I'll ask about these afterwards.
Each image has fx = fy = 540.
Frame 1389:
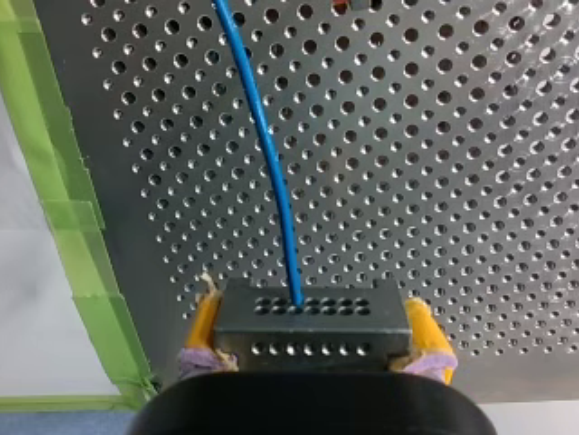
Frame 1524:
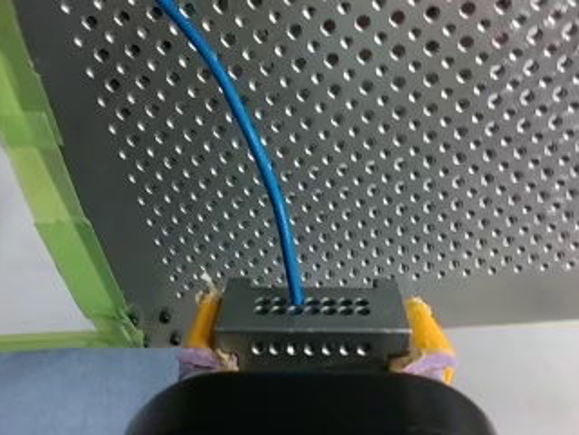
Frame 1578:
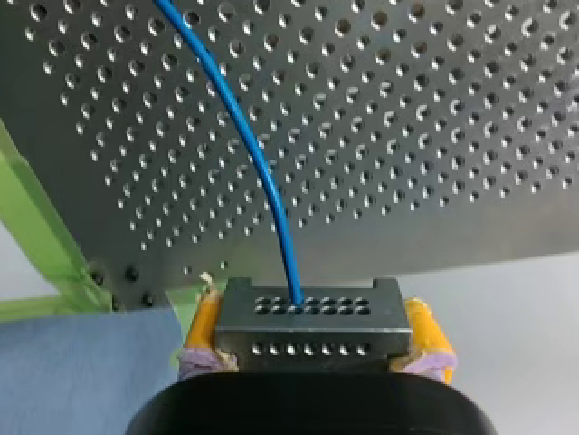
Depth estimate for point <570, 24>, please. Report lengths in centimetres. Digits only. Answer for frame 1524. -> 32.0
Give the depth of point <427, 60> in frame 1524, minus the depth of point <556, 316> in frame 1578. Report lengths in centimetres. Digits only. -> -11.3
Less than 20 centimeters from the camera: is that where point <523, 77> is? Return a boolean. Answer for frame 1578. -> False
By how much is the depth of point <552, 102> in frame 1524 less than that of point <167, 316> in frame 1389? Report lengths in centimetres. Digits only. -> 11.8
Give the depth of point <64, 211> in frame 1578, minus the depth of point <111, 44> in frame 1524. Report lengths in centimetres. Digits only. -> 5.3
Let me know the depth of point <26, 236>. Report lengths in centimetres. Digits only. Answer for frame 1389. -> 43.0
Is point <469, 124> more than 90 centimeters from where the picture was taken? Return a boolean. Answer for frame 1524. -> False
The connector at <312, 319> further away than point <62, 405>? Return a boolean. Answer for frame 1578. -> False
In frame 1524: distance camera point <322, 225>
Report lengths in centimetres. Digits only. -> 41.4
